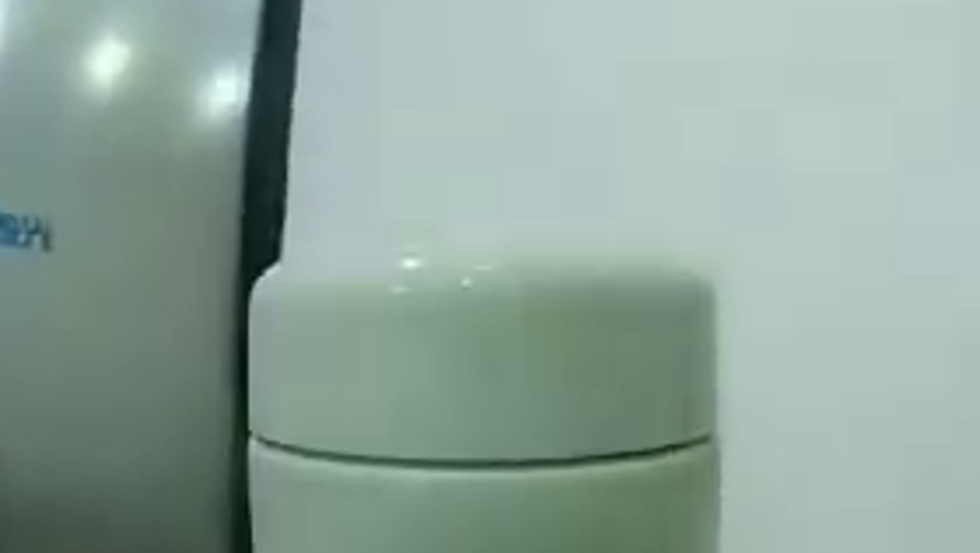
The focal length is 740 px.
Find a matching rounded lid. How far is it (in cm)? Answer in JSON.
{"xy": [446, 365], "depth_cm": 6.6}
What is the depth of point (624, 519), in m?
0.070
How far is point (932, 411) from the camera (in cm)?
51.5
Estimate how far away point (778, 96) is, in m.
0.609
